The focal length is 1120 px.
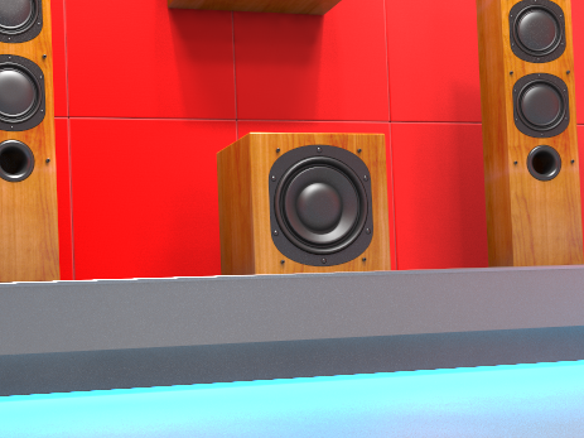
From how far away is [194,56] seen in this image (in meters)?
3.38

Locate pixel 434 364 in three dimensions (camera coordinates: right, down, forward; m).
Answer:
(0.37, 0.38, 2.88)

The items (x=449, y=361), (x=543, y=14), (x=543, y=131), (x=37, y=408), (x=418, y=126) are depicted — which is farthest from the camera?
(x=418, y=126)

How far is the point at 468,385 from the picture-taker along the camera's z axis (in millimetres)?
2262

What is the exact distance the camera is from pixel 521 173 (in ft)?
10.1

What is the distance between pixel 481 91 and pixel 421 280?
34.3 inches

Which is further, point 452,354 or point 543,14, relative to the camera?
point 543,14

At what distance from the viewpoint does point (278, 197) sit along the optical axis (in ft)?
9.05

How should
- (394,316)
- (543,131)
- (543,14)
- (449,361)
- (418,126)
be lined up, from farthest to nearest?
1. (418,126)
2. (543,131)
3. (543,14)
4. (449,361)
5. (394,316)

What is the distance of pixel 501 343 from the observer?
2.94 m

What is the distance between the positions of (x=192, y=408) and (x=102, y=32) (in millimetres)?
1614

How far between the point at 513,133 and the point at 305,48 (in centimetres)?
75

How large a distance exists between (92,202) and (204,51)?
572 mm

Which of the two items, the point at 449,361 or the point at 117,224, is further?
the point at 117,224

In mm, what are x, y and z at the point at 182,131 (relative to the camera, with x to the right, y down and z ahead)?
(-325, -257, 3343)

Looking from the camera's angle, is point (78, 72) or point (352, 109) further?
point (352, 109)

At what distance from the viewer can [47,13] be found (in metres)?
2.72

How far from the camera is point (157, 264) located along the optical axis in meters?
3.28

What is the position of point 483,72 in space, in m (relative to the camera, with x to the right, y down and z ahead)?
(0.56, -0.43, 3.29)

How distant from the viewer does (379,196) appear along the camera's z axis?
2.85 metres

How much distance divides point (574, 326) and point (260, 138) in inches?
39.6

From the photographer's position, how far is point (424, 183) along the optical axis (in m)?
3.56

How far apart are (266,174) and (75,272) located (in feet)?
2.49
